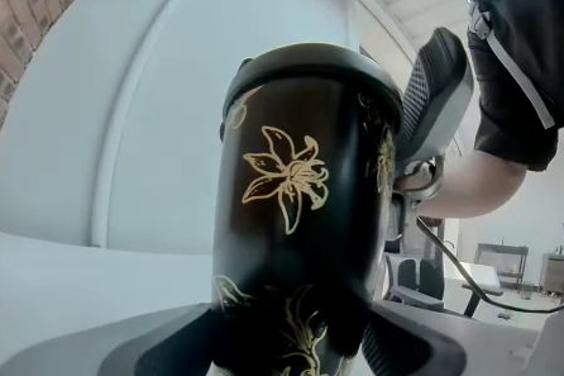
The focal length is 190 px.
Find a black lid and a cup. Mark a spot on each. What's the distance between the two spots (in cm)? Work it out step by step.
Black lid: pixel (302, 60), depth ≈ 6.8 cm
Cup: pixel (311, 114), depth ≈ 6.9 cm
Gap in the image plane ≈ 2.6 cm
Depth gap = 6.9 - 6.8 = 0.1 cm
Distance = √(gap in the image plane² + depth gap²) = √(2.6² + 0.1²) = 2.6 cm
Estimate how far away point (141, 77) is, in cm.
41.5
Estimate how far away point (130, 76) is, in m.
0.386
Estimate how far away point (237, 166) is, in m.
0.079
